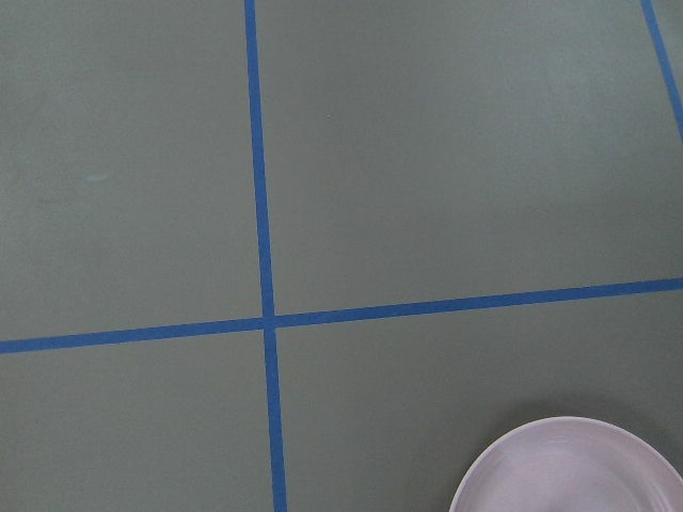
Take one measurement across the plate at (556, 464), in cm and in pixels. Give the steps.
True size ≈ 15.1 cm
Edges: (473, 464), (669, 464)
Apparent size = 669 − 473 = 196 px
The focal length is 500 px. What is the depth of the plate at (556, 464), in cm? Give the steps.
Depth = focal length × true size ÷ apparent size = 500 × 15.1 ÷ 196 = 38.5 cm
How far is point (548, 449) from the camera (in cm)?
39.2
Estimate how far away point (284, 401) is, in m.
0.404
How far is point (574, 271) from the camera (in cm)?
43.5
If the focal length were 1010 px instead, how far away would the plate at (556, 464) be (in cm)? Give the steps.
Depth = focal length × true size ÷ apparent size = 1010 × 15.1 ÷ 196 = 77.8 cm
